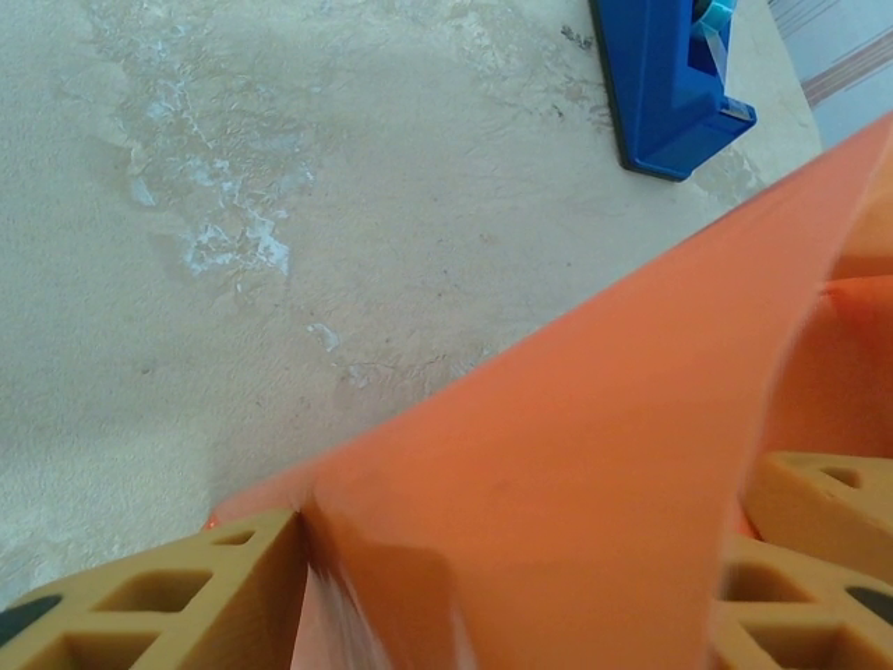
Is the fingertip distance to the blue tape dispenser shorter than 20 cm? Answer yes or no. no
